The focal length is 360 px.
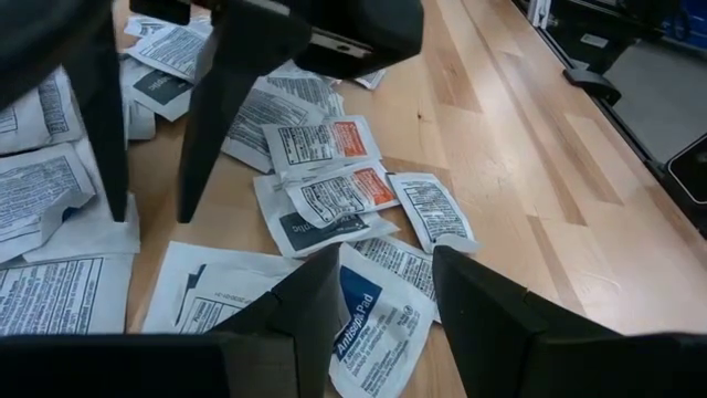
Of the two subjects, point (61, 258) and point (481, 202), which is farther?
point (481, 202)

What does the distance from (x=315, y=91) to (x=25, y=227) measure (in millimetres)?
148

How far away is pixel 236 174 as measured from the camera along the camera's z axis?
165mm

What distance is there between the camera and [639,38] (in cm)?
56.8

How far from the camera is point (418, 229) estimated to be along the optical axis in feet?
0.549

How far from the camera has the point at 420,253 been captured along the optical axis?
0.158 meters

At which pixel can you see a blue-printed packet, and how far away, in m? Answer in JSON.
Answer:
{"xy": [370, 321], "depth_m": 0.130}

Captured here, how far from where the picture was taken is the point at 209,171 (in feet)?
0.405

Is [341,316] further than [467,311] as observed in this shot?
Yes

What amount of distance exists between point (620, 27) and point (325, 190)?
642mm

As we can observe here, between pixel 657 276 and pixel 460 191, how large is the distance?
0.120m

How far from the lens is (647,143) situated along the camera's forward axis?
0.305 metres

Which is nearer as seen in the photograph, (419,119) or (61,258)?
(61,258)

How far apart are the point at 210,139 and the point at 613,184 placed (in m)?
0.267

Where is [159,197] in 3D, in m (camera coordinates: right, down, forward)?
(-0.081, -0.002, 0.146)

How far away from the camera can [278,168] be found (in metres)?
0.171

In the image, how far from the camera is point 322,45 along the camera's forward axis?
0.149 meters

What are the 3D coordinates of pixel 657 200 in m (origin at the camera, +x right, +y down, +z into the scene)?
(0.216, -0.001, 0.253)
